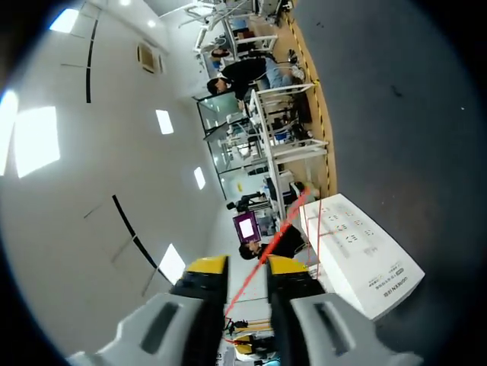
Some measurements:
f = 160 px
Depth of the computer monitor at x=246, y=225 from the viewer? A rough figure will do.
2556 mm
